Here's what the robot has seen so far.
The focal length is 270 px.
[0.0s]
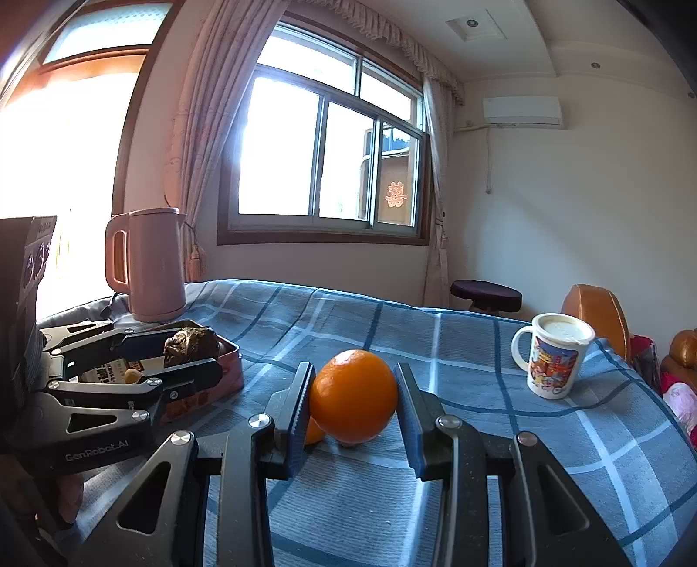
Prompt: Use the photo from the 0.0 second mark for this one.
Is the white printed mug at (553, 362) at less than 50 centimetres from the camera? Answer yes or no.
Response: yes

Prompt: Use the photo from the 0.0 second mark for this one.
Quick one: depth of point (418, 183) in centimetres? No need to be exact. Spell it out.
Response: two hundred sixteen centimetres

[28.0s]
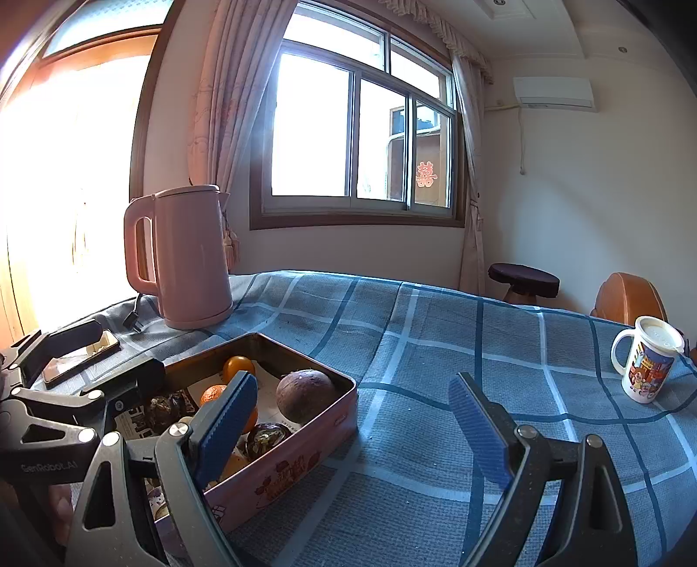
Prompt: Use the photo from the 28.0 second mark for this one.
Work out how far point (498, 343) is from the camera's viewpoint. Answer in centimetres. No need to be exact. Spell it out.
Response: thirty-two centimetres

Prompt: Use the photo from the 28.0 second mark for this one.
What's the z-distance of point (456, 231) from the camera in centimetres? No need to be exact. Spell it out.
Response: two hundred twelve centimetres

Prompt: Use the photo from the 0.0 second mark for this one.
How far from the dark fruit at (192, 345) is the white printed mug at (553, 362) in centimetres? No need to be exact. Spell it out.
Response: thirty-seven centimetres

